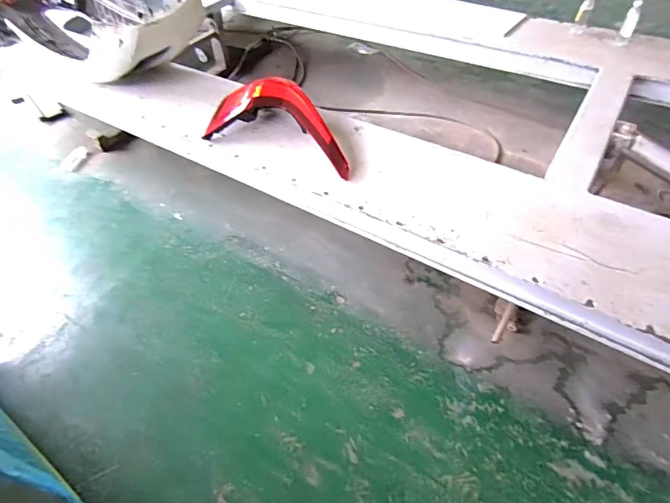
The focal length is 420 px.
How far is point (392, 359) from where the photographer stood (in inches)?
65.51

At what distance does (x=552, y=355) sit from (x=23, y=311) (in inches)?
94.63

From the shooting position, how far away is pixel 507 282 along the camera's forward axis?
4.241ft

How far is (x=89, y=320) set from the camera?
1.90m

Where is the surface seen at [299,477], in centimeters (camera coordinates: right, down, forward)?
(-12.4, 75.6, 140.7)

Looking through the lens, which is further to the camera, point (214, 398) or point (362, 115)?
point (362, 115)

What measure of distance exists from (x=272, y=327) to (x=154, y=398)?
0.53m

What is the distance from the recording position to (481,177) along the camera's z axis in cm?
151.2

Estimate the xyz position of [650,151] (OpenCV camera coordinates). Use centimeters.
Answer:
(123.8, -39.5, 171.9)

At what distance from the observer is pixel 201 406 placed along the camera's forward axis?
1563 millimetres

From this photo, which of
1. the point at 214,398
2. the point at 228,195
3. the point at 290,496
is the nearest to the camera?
the point at 290,496

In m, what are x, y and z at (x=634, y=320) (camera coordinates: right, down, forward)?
(0.792, 0.182, 1.164)

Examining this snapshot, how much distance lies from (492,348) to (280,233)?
112.1cm

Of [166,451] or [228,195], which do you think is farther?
[228,195]

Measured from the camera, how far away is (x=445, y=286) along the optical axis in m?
1.87

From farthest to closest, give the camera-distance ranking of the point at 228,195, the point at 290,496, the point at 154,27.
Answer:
the point at 228,195 > the point at 154,27 > the point at 290,496

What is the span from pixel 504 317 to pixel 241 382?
106.3 centimetres

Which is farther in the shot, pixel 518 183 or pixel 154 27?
pixel 154 27

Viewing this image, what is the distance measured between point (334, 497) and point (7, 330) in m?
1.66

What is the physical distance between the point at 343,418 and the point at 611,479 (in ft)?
2.81

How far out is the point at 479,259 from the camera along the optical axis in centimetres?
132.2

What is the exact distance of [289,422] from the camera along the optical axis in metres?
1.52

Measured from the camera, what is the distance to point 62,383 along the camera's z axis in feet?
5.42
